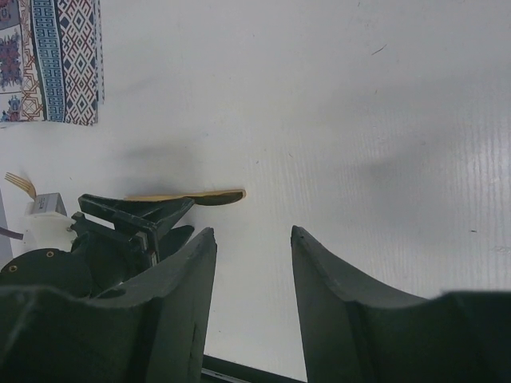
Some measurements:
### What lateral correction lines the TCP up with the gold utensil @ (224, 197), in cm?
left by 3.7

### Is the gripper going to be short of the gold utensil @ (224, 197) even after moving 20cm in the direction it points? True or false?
false

